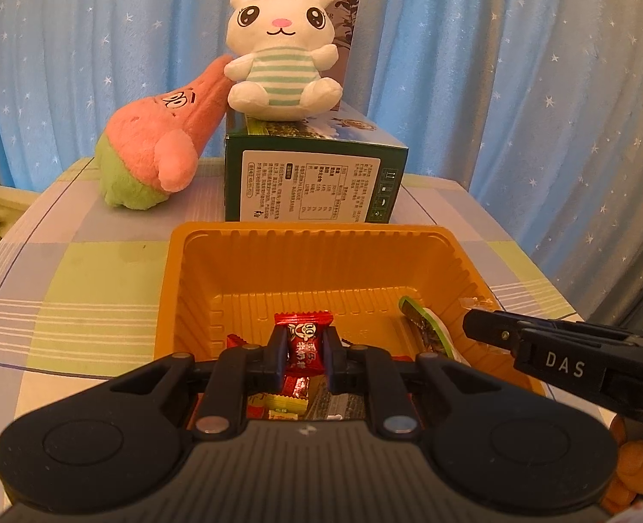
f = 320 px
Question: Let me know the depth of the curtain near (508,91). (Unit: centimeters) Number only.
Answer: 55.7

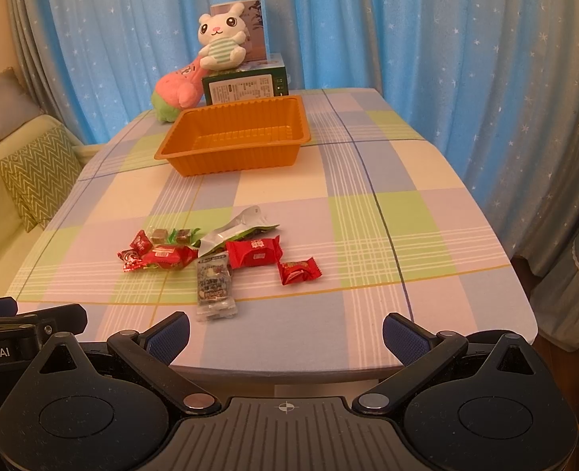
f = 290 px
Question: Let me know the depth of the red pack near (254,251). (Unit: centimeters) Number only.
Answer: 34.5

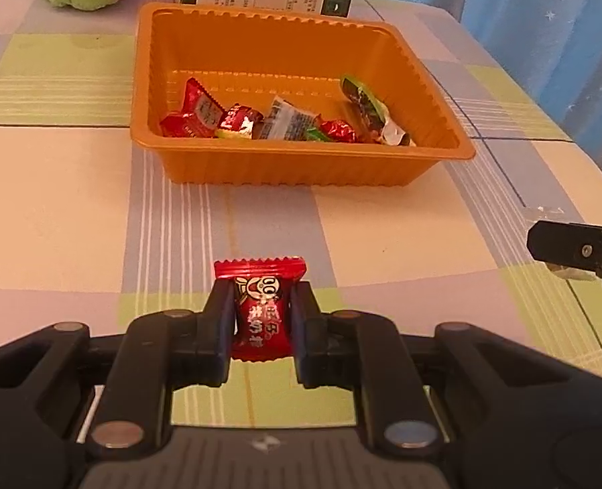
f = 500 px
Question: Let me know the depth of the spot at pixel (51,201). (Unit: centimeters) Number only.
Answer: 34.0

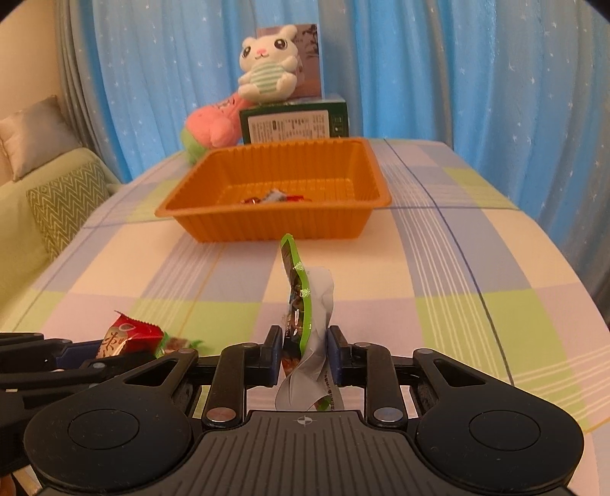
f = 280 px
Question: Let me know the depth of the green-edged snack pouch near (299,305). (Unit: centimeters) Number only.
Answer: 13.8

